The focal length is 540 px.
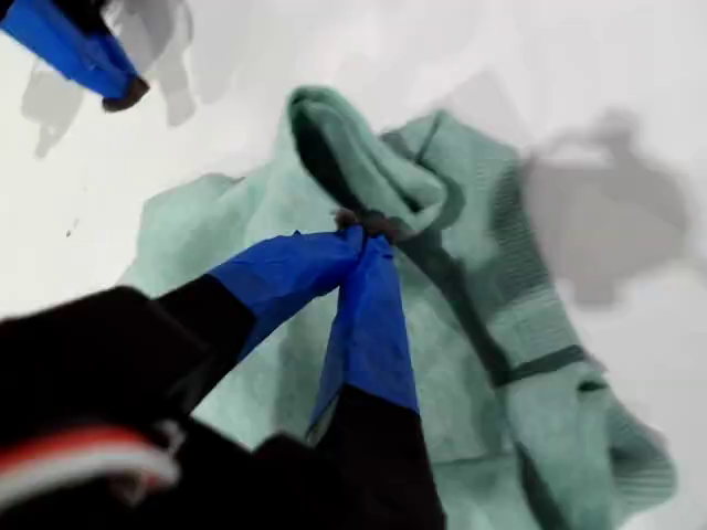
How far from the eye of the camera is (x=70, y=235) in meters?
0.33

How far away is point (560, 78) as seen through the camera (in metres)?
0.22

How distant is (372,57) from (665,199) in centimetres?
14.3

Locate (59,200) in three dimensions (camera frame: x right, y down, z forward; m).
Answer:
(-0.181, -0.040, 0.339)

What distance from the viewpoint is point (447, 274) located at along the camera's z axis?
213 millimetres

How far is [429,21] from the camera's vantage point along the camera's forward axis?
252 millimetres

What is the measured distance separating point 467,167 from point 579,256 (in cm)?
5.5

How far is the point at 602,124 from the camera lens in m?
0.21

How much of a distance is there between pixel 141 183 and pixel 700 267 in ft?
0.91

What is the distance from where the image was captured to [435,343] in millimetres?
198

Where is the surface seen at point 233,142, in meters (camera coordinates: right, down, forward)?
(-0.063, -0.066, 0.292)

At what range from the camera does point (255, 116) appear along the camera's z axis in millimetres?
288

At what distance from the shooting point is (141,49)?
1.092 feet

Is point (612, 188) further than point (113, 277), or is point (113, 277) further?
point (113, 277)

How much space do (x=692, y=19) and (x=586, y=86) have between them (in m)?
0.04

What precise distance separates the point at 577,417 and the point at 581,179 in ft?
0.30

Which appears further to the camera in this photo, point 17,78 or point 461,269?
point 17,78

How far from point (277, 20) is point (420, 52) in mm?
87

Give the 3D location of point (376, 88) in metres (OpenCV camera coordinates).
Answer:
(0.012, -0.084, 0.259)

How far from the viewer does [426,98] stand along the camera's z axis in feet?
0.81

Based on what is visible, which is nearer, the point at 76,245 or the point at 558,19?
the point at 558,19
